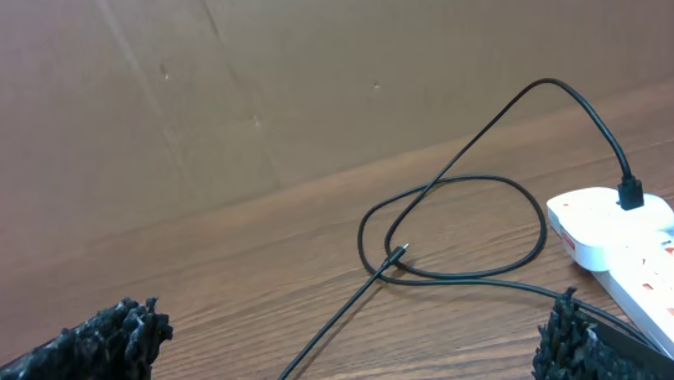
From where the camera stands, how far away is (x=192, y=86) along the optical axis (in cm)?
60.2

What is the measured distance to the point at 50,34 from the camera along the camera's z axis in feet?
1.90

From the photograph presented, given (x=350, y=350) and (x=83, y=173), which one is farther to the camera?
(x=83, y=173)

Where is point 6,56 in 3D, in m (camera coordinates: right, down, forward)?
(-0.485, -0.197, 0.597)

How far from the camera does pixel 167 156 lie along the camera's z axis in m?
0.65

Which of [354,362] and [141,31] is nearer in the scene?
[354,362]

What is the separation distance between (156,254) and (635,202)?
58.4 centimetres

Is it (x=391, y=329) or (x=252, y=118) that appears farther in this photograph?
(x=252, y=118)

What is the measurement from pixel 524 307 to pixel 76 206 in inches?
28.24

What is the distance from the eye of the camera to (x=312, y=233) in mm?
507

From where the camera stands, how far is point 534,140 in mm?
526

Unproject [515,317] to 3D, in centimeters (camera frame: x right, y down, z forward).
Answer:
(13.5, 9.7, 30.2)

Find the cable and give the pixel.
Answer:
[456, 183]

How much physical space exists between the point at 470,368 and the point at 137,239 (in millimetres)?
576

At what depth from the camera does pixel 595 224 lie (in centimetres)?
28.0

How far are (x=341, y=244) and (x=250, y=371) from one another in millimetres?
169

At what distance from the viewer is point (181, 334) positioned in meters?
0.42

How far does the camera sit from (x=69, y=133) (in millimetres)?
645
